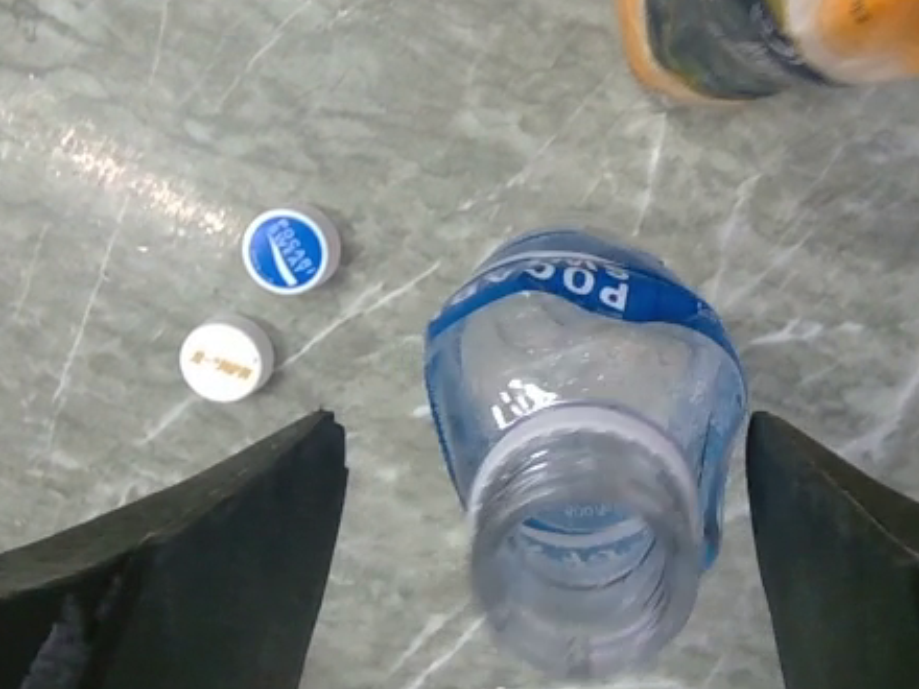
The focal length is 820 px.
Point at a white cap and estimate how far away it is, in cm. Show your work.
Location: (228, 355)
Endpoints: (186, 382), (266, 336)
Span in the image = √((266 - 186)² + (382 - 336)²) = 92 px
True span ≈ 3.2 cm
Distance from the camera = focal length × true span / span in the image = 820 × 3.2 / 92 = 28.5 cm
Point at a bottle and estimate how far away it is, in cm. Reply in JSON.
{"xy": [585, 383], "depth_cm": 11.9}
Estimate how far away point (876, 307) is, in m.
0.303
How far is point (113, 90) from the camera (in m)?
0.276
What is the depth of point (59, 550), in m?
0.086
